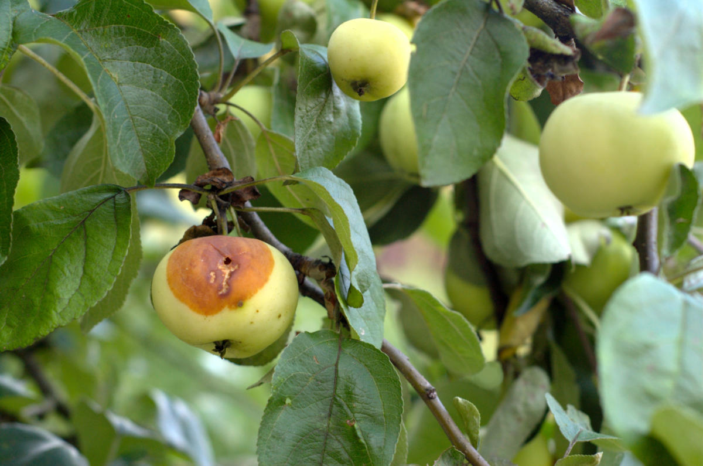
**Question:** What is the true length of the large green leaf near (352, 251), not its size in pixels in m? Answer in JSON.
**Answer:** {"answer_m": 0.074}

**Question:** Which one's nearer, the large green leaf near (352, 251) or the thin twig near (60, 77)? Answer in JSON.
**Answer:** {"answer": "large green leaf"}

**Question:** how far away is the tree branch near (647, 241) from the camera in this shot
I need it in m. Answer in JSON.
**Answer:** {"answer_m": 0.460}

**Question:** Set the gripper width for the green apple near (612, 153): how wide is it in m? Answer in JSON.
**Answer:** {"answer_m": 0.058}

